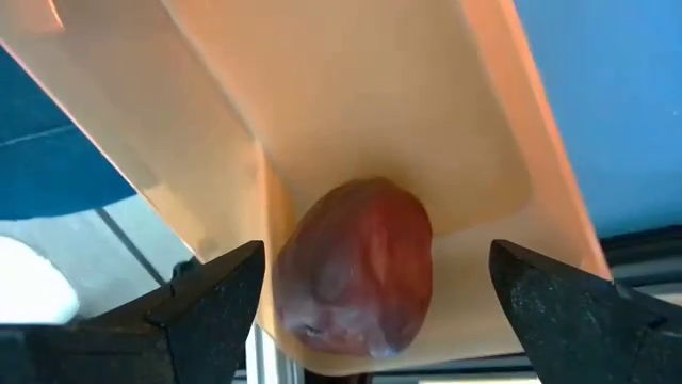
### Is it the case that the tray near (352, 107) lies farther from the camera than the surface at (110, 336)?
Yes.

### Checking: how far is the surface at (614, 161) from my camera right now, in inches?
6.1 inches.

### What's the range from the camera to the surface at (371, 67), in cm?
14.8 centimeters.

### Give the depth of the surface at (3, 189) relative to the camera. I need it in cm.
42.7 centimeters.

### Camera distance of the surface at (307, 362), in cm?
16.3 centimeters.

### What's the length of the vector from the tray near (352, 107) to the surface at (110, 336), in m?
0.133 meters.

